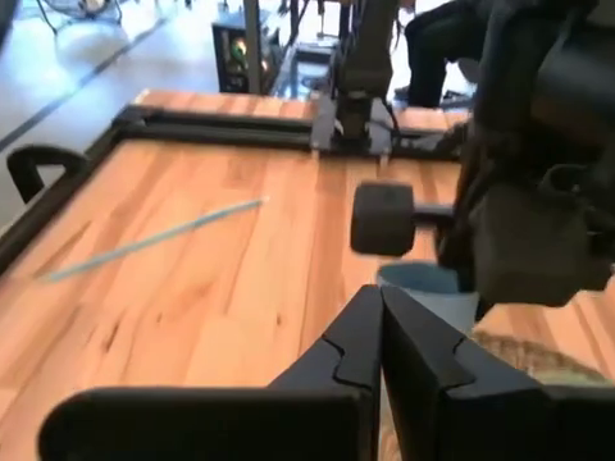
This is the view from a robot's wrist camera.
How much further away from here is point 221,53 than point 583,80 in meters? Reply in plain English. Depth difference is 2.372m.
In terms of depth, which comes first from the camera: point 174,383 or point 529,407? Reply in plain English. It looks like point 529,407 is nearer.
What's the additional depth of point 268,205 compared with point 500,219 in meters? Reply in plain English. 0.375m.
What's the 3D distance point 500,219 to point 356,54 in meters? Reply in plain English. Approximately 0.404m.
